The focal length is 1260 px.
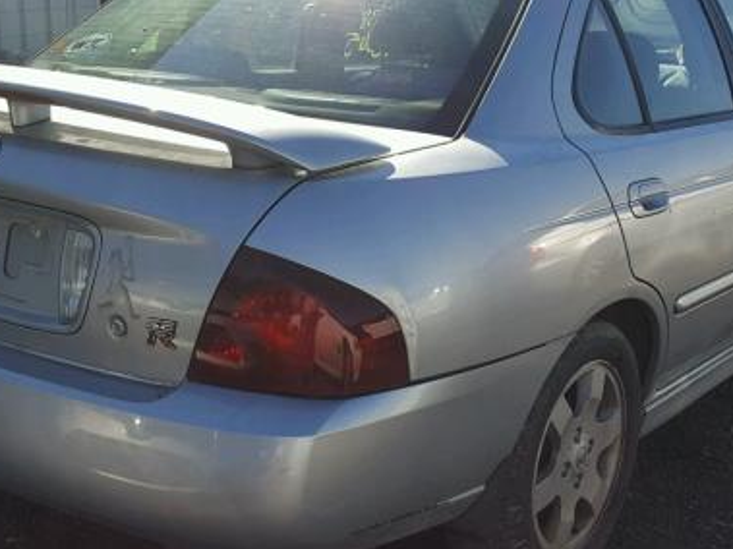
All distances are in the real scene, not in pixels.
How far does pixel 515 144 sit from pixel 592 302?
41 cm

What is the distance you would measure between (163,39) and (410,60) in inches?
29.8

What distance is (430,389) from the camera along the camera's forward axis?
7.93 feet

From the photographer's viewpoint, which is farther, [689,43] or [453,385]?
[689,43]

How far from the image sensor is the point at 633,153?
3.07m

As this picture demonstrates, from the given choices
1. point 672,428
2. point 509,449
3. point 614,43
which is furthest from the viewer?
point 672,428

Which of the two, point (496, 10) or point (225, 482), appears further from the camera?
point (496, 10)

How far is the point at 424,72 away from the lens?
2.89 meters

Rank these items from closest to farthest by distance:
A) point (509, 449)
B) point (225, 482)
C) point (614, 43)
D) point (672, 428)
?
1. point (225, 482)
2. point (509, 449)
3. point (614, 43)
4. point (672, 428)

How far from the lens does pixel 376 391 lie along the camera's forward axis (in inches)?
92.0

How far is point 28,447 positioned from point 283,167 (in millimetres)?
746

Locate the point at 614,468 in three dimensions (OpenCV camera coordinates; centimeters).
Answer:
(62, 49, 318)

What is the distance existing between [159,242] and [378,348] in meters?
0.46

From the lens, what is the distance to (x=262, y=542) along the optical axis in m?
2.33

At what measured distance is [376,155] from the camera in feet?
8.11

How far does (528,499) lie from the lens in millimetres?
2799

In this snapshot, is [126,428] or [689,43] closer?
[126,428]

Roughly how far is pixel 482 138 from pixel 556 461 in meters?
0.79

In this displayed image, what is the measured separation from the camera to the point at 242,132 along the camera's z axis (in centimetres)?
232

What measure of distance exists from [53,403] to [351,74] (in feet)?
3.48

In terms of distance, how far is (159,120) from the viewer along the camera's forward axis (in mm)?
2370

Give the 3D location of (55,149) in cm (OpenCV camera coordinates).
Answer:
(-63, -25, 254)

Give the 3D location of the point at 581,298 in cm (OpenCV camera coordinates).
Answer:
(48, 5, 280)
